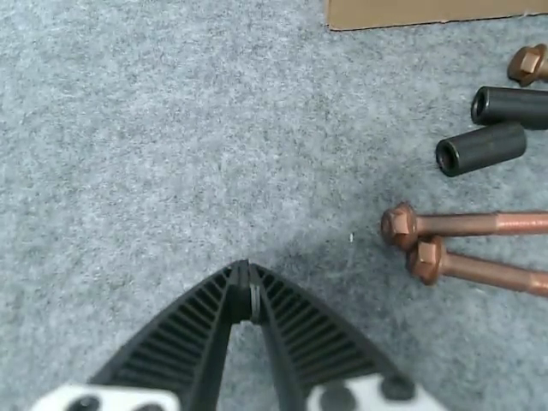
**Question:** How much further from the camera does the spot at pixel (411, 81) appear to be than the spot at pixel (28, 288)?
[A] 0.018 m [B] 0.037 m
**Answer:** B

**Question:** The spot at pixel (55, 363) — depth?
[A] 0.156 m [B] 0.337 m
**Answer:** A

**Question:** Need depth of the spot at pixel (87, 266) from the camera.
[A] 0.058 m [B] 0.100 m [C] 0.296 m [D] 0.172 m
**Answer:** D

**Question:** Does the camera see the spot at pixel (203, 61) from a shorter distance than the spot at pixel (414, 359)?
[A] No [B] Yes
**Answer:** A

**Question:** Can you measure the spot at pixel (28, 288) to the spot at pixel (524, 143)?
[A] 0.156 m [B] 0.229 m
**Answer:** B

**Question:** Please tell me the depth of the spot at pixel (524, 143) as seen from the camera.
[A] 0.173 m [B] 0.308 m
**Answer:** A

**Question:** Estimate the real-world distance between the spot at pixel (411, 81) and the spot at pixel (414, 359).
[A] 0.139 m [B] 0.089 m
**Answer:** A

